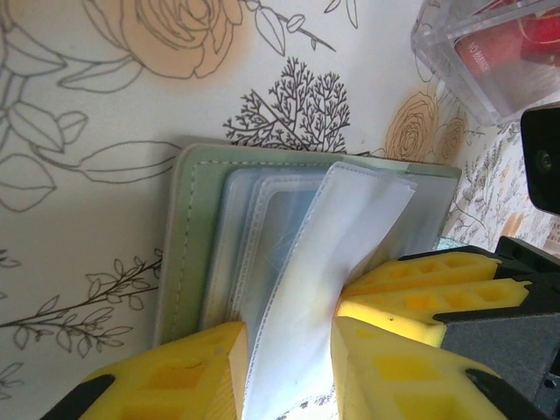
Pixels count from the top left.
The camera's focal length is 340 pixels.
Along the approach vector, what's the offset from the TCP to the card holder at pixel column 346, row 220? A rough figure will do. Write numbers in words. three centimetres
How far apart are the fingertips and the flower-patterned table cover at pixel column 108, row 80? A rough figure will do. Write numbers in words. seven centimetres
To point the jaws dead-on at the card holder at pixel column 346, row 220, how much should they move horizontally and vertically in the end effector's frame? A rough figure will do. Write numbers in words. two centimetres right, two centimetres up
